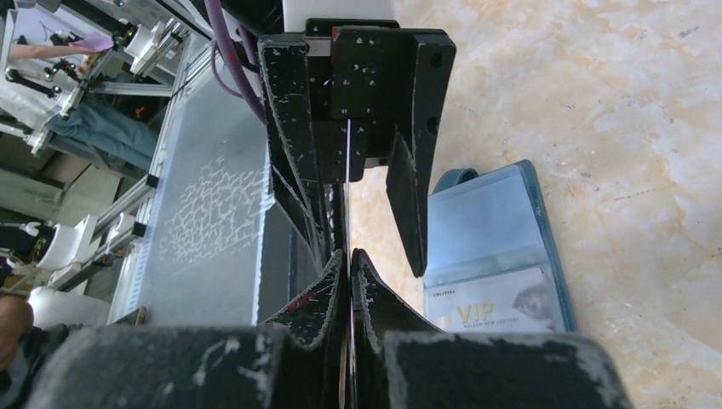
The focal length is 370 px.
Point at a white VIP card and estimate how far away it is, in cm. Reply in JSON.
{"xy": [505, 302], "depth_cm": 24.7}
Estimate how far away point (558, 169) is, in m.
0.27
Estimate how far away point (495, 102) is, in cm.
32.8
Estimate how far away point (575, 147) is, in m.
0.27
